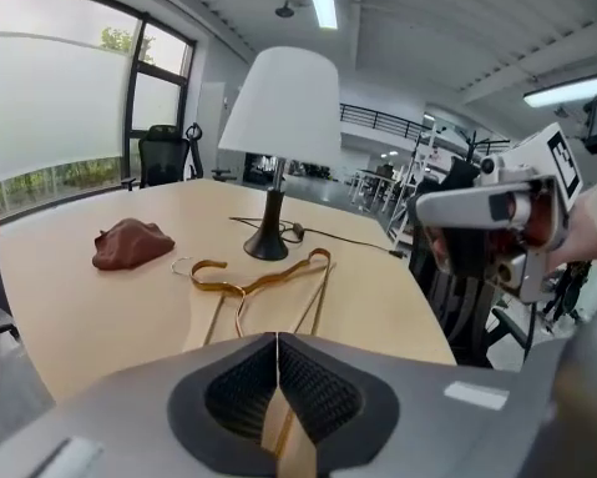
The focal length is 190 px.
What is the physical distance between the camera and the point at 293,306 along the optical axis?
0.271 metres

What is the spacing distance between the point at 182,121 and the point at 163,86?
0.588 m

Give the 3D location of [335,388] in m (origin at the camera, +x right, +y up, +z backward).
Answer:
(0.017, -0.062, -0.066)

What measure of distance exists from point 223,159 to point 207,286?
2751 mm

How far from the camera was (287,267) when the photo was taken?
0.365 metres

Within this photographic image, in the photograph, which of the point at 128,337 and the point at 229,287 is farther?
the point at 229,287

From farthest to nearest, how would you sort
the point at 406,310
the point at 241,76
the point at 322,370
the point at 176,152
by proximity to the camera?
the point at 241,76
the point at 176,152
the point at 406,310
the point at 322,370

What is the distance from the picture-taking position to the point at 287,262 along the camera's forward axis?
1.247 ft

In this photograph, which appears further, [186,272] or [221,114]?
[221,114]

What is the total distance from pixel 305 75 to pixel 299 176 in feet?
18.082

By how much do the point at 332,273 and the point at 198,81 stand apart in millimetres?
3164

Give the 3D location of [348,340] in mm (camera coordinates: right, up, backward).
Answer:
(70, -136, -235)

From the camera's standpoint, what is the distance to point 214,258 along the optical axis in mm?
327

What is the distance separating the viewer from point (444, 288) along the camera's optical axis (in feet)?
2.043

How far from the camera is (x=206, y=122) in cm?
216.4

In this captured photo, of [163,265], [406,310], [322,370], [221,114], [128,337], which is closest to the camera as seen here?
[322,370]

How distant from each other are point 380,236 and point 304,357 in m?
0.689

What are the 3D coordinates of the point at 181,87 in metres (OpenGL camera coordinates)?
(-1.627, 2.218, -1.951)

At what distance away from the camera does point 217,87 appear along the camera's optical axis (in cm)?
197.2

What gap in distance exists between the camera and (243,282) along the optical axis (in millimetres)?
291

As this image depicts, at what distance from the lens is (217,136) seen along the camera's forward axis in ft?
7.247

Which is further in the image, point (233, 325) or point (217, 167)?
point (217, 167)

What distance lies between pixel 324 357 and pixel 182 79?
133.93 inches
